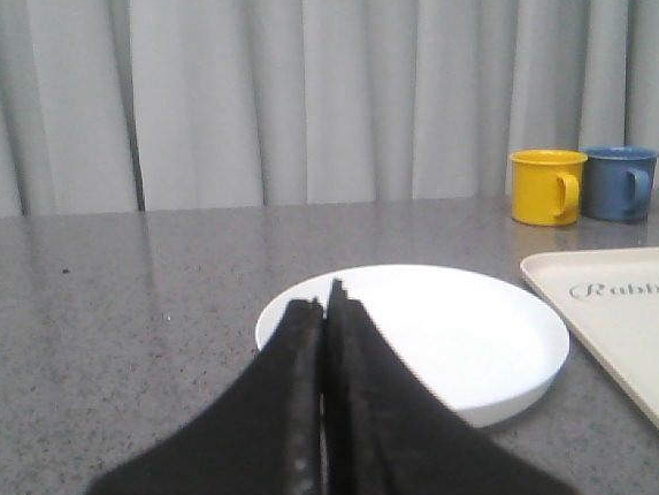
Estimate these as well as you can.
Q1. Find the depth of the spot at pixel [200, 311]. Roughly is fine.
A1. That's 43 cm.

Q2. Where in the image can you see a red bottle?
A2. The camera can't see the red bottle from here.

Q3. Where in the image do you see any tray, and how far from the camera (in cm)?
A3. [637, 329], 37 cm

